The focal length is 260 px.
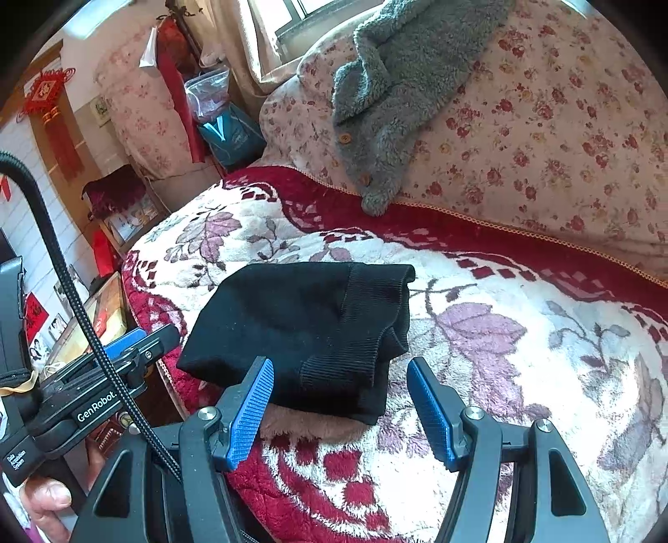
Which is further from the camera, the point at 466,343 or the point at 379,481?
the point at 466,343

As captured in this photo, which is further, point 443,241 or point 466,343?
point 443,241

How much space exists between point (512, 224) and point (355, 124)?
15.22 inches

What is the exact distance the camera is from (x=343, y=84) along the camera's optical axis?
41.1 cm

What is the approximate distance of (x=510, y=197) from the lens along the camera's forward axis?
32.5 cm

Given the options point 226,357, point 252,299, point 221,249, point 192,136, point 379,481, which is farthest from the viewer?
point 192,136

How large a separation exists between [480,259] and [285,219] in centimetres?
39.5

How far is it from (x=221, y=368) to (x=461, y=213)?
1.411 ft

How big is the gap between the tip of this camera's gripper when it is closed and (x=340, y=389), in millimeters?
43

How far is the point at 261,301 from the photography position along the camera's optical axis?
0.270 metres

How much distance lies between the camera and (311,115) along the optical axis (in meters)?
0.574

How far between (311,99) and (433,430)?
79.5cm

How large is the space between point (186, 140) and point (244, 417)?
4.979 ft

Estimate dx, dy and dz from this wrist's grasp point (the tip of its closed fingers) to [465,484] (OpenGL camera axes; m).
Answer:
(0.031, -0.011, 0.083)

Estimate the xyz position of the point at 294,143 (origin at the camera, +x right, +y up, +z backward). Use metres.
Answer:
(-0.120, 0.437, -0.638)

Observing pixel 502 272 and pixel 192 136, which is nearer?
pixel 502 272

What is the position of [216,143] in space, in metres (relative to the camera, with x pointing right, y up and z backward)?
(-0.460, 0.591, -0.784)

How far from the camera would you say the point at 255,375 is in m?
0.102

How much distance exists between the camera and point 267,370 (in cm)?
11.4

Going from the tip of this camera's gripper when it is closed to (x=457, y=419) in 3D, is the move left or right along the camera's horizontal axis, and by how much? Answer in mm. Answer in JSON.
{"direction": "right", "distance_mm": 39}

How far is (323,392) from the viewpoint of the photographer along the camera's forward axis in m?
0.169

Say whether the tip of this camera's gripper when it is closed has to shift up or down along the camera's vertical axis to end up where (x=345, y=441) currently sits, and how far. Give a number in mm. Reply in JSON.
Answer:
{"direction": "down", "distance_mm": 83}

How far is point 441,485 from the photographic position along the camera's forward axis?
138 mm

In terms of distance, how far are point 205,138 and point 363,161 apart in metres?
0.716

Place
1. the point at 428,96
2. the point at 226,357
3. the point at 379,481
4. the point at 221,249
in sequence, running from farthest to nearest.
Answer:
the point at 221,249
the point at 428,96
the point at 226,357
the point at 379,481

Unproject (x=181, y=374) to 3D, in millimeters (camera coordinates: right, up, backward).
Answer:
(-233, -117, -324)

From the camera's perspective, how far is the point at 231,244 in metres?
0.480
